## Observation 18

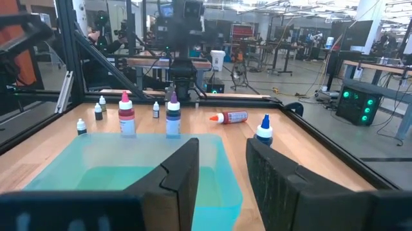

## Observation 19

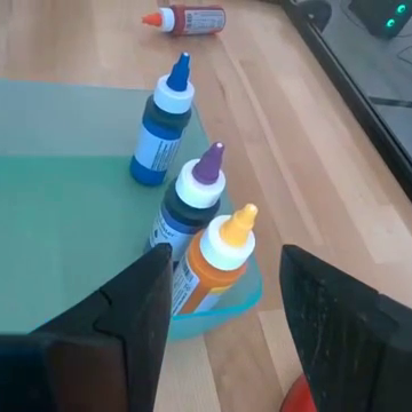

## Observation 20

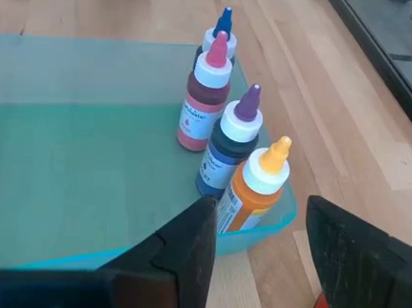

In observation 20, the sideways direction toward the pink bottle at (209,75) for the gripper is left.
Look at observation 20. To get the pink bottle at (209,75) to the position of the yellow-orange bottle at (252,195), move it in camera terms 3.0 cm right, 8.6 cm down and 3.3 cm back.
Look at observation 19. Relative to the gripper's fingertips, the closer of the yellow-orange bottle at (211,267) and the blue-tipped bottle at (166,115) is the yellow-orange bottle.
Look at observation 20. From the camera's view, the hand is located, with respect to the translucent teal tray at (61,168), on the right.
